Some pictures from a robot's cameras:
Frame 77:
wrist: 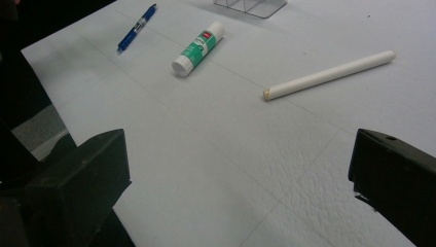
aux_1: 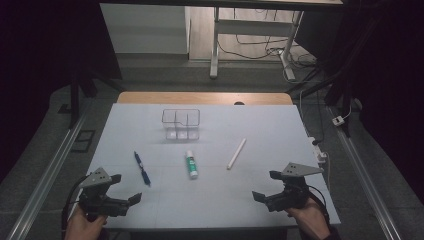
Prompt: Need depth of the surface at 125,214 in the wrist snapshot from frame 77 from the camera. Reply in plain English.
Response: Somewhere near 20.3 centimeters.

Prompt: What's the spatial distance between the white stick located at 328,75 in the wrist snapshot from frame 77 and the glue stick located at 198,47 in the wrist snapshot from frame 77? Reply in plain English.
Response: Estimated: 16.4 centimeters.

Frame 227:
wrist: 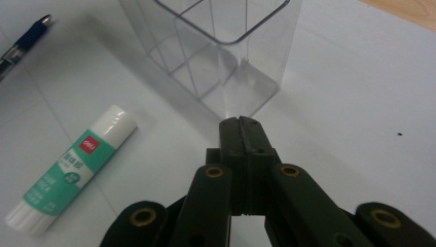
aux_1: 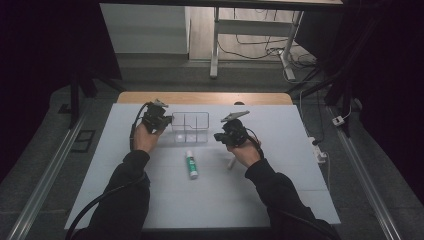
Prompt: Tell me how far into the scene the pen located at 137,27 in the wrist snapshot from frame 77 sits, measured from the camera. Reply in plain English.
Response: Roughly 39.9 centimeters from the viewpoint.

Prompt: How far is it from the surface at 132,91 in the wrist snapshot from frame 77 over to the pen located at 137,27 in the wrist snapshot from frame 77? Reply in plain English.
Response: Straight line: 16.0 centimeters.

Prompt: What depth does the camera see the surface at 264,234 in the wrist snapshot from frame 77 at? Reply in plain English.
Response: The depth is 17.1 centimeters.

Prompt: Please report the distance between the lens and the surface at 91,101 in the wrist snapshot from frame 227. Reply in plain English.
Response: About 20.3 centimeters.

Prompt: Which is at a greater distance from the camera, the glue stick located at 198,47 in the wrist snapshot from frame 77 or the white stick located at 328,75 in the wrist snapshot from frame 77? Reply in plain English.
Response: That's the glue stick.

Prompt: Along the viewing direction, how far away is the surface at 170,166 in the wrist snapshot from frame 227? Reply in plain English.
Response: About 16.6 centimeters.

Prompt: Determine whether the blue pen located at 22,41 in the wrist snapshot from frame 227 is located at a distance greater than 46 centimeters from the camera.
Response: no

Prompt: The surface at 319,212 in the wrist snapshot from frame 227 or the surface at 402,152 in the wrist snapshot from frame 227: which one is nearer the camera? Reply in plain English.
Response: It's the surface at 319,212 in the wrist snapshot from frame 227.

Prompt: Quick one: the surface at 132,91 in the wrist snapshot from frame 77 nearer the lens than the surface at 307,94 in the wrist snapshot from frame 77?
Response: no

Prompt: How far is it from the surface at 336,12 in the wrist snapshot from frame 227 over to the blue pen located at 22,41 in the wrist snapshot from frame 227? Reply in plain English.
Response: The distance is about 33.3 centimeters.

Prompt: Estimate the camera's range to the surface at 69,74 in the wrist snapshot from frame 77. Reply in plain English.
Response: Close to 36.5 centimeters.

